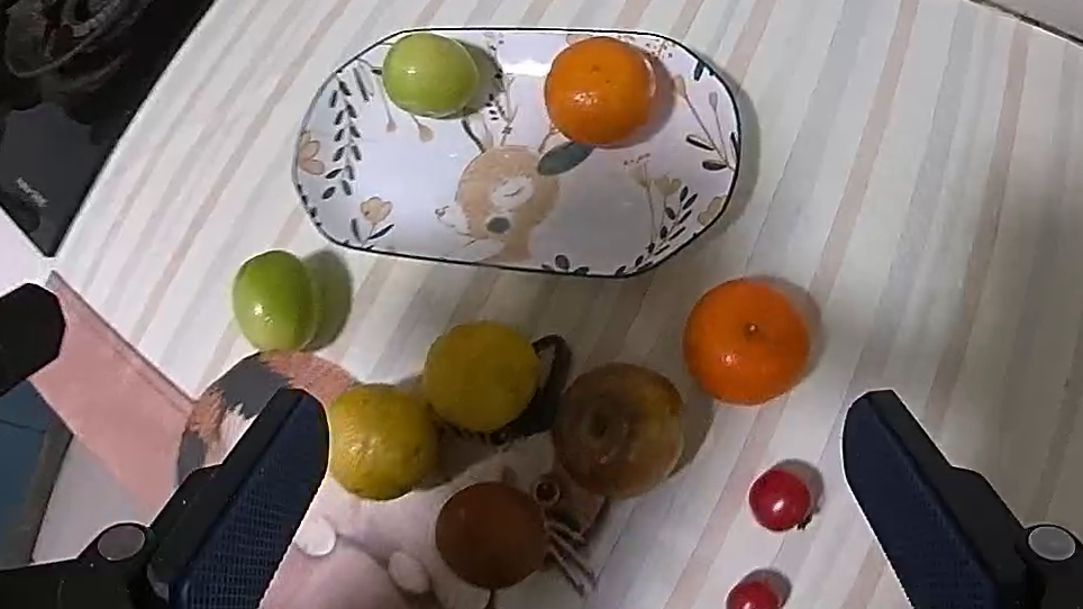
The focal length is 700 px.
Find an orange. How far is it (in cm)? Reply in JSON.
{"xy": [746, 343], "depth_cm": 30.8}
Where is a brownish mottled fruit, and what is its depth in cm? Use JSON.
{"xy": [490, 535], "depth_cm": 28.9}
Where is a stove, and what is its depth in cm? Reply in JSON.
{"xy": [60, 33], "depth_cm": 54.5}
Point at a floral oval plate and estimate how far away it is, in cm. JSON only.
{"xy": [490, 185], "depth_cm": 40.7}
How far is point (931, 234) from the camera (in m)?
0.358
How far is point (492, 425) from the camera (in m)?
0.327
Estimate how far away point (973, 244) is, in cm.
35.1
